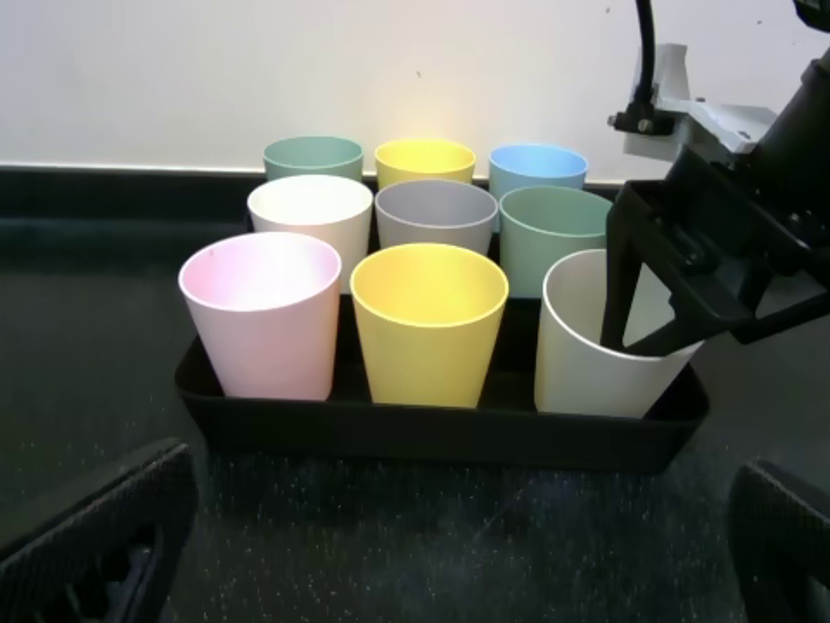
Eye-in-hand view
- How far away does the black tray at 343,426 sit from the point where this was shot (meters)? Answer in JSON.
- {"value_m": 0.274}
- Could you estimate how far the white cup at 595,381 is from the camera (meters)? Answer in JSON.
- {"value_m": 0.253}
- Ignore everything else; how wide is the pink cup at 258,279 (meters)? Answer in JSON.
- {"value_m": 0.065}
